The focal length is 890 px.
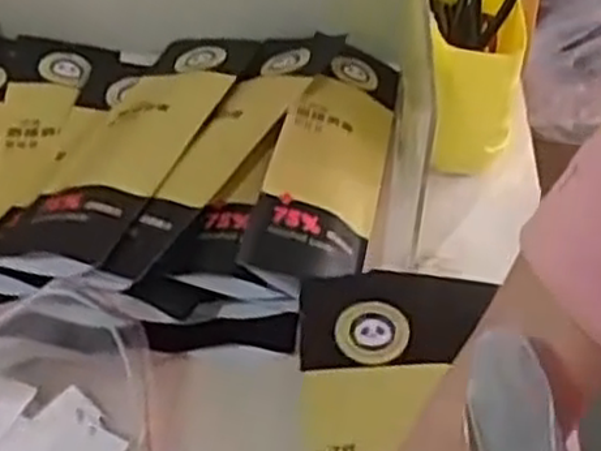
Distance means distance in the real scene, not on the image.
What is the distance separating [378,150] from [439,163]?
1.88 inches

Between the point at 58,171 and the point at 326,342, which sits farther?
the point at 58,171

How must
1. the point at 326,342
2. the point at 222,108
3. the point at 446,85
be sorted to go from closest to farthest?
the point at 326,342 → the point at 446,85 → the point at 222,108

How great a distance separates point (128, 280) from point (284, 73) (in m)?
0.219

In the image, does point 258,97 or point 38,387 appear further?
point 258,97

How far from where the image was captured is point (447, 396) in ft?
1.323

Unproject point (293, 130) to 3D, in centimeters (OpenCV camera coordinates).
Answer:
(-0.3, -6.6, 62.9)

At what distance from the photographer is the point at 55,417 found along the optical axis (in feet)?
1.763

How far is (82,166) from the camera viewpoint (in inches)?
25.58

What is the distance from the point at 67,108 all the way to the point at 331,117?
199 millimetres

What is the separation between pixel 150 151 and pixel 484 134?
233 millimetres

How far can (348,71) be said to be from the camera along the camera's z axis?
2.287 ft

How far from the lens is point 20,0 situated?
2.495 ft

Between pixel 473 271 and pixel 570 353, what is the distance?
0.233 metres

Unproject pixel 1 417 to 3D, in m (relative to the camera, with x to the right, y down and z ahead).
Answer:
(-0.160, 0.103, 0.535)

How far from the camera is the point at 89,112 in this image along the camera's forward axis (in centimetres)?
69.5

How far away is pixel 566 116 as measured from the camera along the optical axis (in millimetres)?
1107

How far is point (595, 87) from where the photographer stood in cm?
108.8

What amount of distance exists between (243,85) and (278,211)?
0.466 feet

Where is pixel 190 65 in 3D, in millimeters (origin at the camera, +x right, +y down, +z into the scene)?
(-83, -125, 709)

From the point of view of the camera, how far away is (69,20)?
773 mm

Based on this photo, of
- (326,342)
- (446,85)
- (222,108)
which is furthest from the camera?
(222,108)
